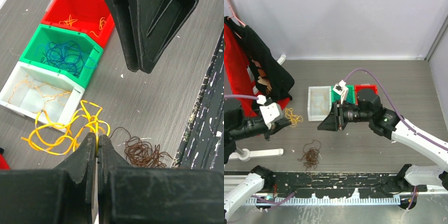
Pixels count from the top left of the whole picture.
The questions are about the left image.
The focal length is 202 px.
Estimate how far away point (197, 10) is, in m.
0.55
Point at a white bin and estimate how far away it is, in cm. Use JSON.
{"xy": [50, 77], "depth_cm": 50.3}
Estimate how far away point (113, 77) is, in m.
0.53
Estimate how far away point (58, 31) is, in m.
0.52
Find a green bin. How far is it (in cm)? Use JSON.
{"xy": [33, 44], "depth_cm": 52.8}
